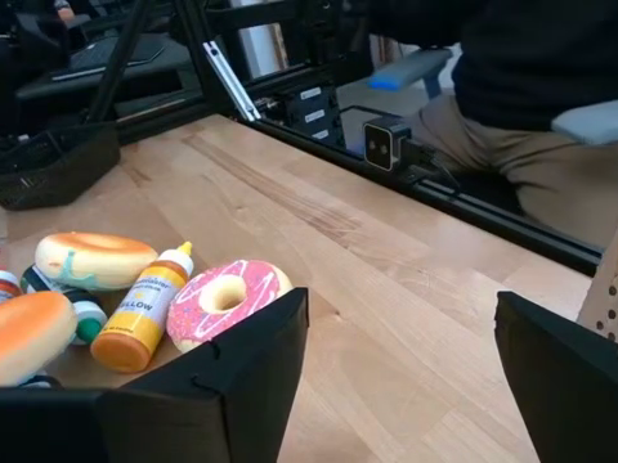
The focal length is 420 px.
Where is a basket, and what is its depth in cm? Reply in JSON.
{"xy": [54, 166], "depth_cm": 49.1}
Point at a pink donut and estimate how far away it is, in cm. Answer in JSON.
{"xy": [232, 290], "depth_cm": 29.0}
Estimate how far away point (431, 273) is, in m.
0.31
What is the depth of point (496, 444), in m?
0.20
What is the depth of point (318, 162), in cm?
50.0
